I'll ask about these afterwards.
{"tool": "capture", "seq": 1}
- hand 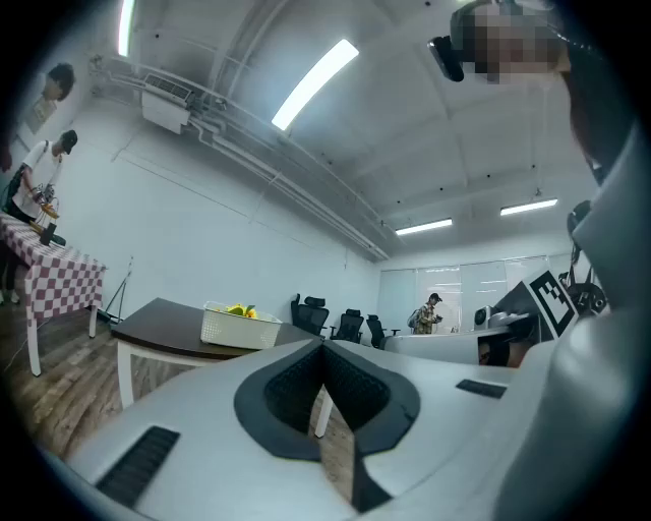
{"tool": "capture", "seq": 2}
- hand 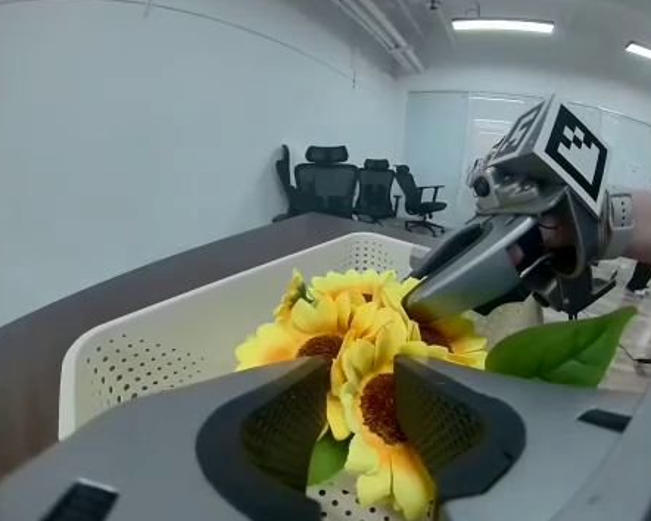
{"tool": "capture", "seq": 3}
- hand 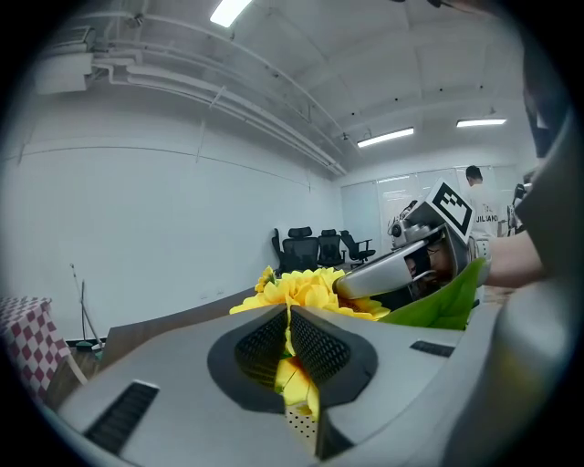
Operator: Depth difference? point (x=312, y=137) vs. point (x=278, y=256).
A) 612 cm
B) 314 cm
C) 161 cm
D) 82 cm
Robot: D
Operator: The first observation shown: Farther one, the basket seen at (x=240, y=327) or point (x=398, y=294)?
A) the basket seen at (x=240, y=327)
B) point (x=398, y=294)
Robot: B
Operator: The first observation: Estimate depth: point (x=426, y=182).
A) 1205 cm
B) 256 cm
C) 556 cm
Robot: B
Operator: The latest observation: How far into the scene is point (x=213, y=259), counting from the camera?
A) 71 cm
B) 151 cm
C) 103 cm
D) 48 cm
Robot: B
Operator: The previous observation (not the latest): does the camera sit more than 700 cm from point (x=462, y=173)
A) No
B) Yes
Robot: A
